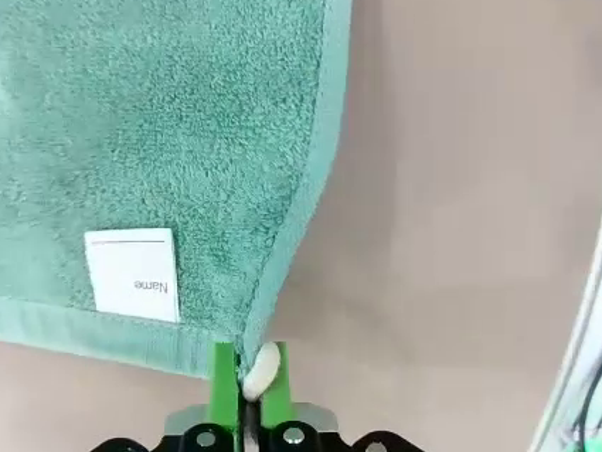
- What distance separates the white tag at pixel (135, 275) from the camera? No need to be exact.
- I'd estimate 171 millimetres.
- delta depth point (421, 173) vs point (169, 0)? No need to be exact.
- Something like 30 millimetres.
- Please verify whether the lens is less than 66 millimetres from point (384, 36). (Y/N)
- N
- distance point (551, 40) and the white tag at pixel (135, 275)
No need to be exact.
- Roughly 170 millimetres.
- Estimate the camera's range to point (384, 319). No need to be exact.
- 189 millimetres from the camera.
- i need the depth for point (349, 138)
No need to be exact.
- Approximately 170 millimetres.
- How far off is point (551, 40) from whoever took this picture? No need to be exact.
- It's 162 millimetres away.
